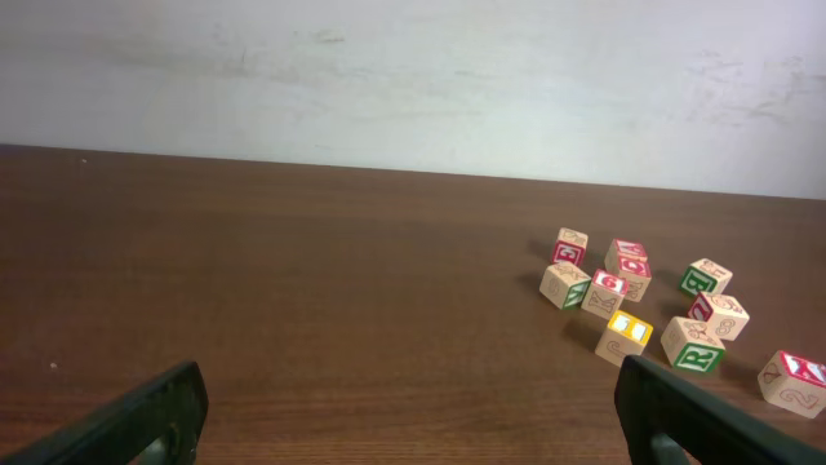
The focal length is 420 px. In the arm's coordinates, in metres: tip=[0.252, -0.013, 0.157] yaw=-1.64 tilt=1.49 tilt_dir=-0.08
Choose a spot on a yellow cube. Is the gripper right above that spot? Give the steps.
Yellow cube: at (626, 333)
Where the gripper would land: below the image
Error right in the image ~ 0.185 m
Error up in the image ~ 0.178 m
Image right, in the arm's axes = (cos(yaw), sin(yaw)) = (cos(-1.64), sin(-1.64)) = (-0.069, -0.998)
Image up, in the arm's axes = (-sin(yaw), cos(yaw)) = (0.998, -0.069)
Move = error right * image right + error up * image up = 0.185 * (-0.069, -0.998) + 0.178 * (0.998, -0.069) = (0.165, -0.197) m
New position = tip + move = (0.252, -0.013) + (0.165, -0.197) = (0.417, -0.210) m
Distance to move = sqrt(0.165**2 + (-0.197)**2) = 0.257 m
Lined up (within 0.02 m)? 0.257 >= 0.02, so no
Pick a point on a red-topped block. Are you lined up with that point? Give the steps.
Red-topped block: at (794, 380)
Where the gripper would land: below the image
Error right in the image ~ 0.302 m
Error up in the image ~ 0.147 m
Image right, in the arm's axes = (cos(yaw), sin(yaw)) = (cos(-1.64), sin(-1.64)) = (-0.069, -0.998)
Image up, in the arm's axes = (-sin(yaw), cos(yaw)) = (0.998, -0.069)
Move = error right * image right + error up * image up = 0.302 * (-0.069, -0.998) + 0.147 * (0.998, -0.069) = (0.126, -0.312) m
New position = tip + move = (0.252, -0.013) + (0.126, -0.312) = (0.378, -0.325) m
Distance to move = sqrt(0.126**2 + (-0.312)**2) = 0.336 m
Lined up (within 0.02 m)? 0.336 >= 0.02, so no
